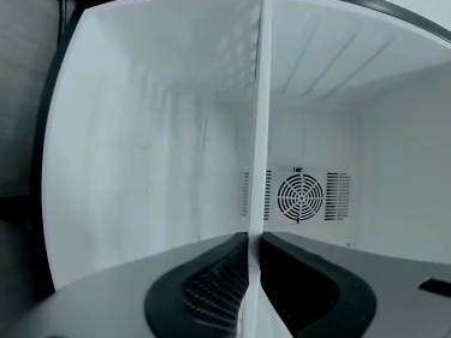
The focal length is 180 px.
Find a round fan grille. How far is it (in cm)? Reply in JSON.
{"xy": [300, 196], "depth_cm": 30.0}
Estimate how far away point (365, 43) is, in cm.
15.1
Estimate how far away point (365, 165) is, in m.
0.30
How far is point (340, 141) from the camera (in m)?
0.32
